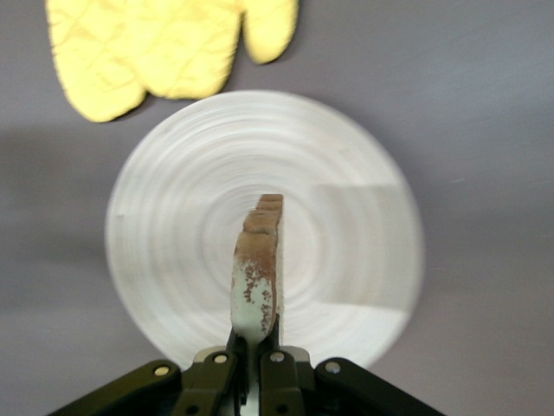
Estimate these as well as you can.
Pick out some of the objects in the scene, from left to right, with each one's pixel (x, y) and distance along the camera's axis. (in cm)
1. yellow oven mitt: [106, 54]; 32.1 cm
2. round white plate: [178, 206]; 33.8 cm

